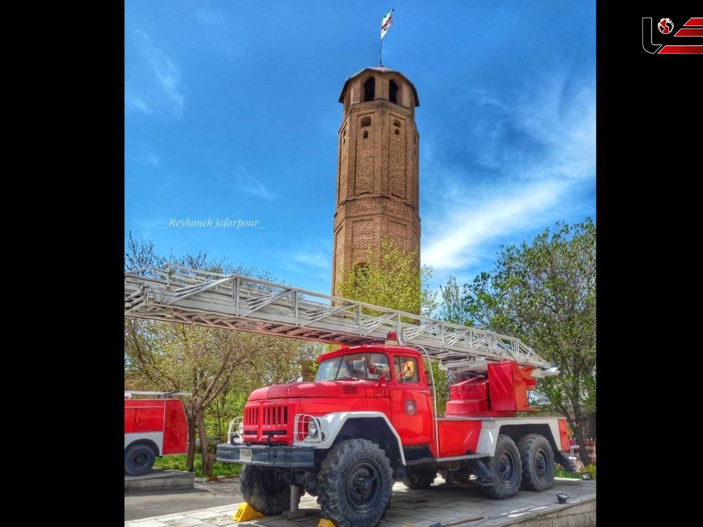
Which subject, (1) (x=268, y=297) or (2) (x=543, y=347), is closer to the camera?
(1) (x=268, y=297)

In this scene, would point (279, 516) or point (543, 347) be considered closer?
point (279, 516)

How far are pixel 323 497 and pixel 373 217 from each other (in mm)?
23692

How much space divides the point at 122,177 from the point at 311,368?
9027 mm

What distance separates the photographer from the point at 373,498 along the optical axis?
6.81 m

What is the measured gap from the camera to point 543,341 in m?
15.5

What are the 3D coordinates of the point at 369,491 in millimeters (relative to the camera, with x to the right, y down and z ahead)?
(228, 2927, 6818)

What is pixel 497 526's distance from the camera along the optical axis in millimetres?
6728

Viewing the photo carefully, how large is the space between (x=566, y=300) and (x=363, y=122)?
63.7ft

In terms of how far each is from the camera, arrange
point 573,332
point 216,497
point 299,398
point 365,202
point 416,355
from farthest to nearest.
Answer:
point 365,202
point 573,332
point 216,497
point 416,355
point 299,398

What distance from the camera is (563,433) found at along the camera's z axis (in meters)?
11.0

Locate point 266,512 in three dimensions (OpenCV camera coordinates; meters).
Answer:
(-1.23, 3.61, 7.72)

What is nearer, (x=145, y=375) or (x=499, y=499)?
(x=499, y=499)

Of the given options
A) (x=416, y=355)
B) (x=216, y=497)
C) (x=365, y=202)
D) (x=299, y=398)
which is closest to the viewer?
(x=299, y=398)

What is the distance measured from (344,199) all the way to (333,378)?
23.3m

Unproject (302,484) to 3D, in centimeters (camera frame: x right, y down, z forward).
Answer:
(-65, 293, 706)

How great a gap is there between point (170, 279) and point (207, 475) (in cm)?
1056

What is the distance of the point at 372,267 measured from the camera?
26.2 meters

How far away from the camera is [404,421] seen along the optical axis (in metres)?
7.92

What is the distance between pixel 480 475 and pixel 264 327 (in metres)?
4.45

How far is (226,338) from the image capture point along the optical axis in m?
15.2

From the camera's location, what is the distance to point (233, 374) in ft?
51.6

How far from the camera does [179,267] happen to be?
7298 mm
